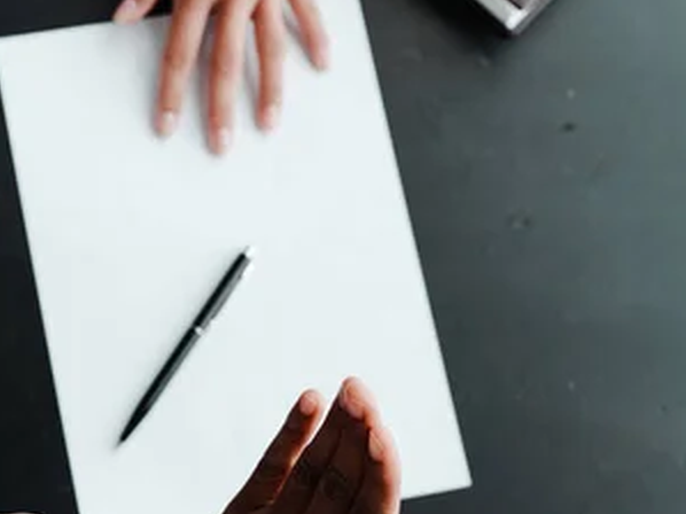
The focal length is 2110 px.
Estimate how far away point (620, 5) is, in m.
1.237
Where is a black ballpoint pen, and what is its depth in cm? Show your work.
Pixel: (191, 338)
Edges: (122, 441), (251, 248)
Span in pixels = sqrt((251 - 122)^2 + (441 - 248)^2) = 232 px
Physical span ≈ 13.1 cm
Distance = focal length * physical span / span in pixels = 2110 * 13.1 / 232 = 119.1 cm
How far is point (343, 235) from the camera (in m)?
1.210
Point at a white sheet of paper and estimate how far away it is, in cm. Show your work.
Pixel: (182, 244)
Edges: (108, 24), (407, 492)
Span in pixels = sqrt((407 - 108)^2 + (492 - 24)^2) = 555 px
Physical span ≈ 31.7 cm
Distance = focal length * physical span / span in pixels = 2110 * 31.7 / 555 = 120.5 cm
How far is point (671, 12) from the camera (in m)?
1.237
